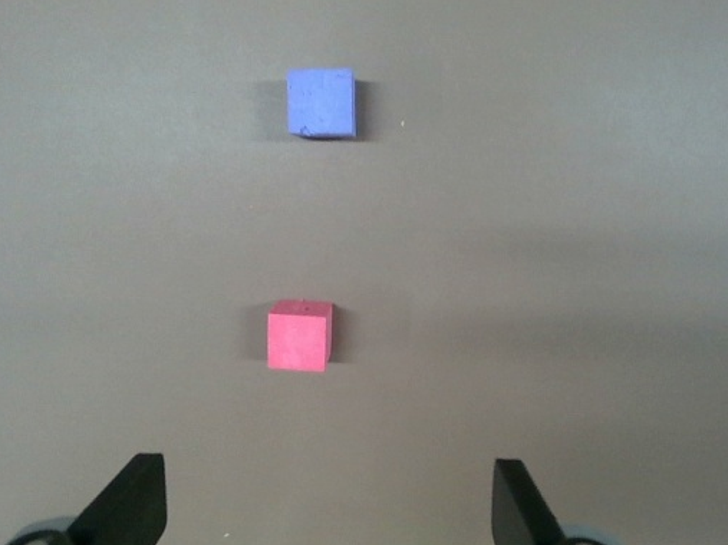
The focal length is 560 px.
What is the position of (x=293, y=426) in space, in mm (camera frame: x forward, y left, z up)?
(651, 83, -181)

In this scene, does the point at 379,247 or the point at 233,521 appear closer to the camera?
the point at 379,247

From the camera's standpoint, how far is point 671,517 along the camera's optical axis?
0.652 meters

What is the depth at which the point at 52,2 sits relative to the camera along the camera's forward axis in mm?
573

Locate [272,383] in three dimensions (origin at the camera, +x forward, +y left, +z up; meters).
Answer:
(0.642, 0.106, -0.129)

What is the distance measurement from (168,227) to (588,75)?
1.541 feet

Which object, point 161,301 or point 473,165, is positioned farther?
point 161,301

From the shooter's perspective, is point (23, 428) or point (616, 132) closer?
point (616, 132)

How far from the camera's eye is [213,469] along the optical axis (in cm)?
66.6

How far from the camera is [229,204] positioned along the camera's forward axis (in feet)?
1.984

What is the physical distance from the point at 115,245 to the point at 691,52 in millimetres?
638

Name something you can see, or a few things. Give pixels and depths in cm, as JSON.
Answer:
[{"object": "purple-blue cube", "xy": [319, 102], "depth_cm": 52.4}, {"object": "red-pink cube", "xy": [299, 334], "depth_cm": 56.9}]

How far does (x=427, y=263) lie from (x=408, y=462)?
0.240 meters

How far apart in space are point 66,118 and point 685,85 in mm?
646

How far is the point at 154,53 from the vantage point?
0.578m

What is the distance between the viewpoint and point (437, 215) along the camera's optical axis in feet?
1.960

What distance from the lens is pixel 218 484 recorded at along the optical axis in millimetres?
669

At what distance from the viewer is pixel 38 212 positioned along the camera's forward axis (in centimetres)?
61.5
